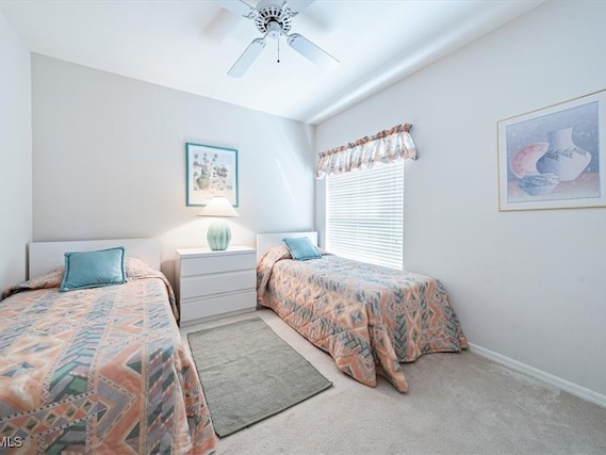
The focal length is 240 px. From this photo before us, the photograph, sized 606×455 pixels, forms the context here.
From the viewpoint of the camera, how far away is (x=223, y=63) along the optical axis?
2.27 metres

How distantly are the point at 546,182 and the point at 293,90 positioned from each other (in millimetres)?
2428

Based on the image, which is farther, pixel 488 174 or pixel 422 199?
pixel 422 199

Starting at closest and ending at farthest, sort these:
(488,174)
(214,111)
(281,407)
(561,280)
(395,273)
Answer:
(281,407)
(561,280)
(488,174)
(395,273)
(214,111)

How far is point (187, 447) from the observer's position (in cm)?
94

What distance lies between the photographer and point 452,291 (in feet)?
7.30

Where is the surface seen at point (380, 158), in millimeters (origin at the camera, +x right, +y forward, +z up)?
(842, 2716, 763)

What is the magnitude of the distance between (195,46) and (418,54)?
6.48 ft

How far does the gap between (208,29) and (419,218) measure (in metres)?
2.49

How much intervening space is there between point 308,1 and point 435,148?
1.62 m

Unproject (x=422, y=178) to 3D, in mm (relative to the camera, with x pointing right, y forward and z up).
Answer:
(1158, 2445, 481)

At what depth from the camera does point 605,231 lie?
154 cm

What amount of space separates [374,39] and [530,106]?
4.12 ft

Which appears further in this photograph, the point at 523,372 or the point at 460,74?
the point at 460,74

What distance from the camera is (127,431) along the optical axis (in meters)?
0.85

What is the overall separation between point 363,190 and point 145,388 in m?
2.84

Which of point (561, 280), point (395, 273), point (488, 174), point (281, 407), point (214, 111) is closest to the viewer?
point (281, 407)

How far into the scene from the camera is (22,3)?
1569 mm

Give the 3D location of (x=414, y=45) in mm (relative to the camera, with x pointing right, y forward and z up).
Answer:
(954, 2146, 1573)

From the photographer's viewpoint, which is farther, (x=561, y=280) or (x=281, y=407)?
(x=561, y=280)

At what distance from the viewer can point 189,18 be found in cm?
174

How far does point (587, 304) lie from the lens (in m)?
1.60

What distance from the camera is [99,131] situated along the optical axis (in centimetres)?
233
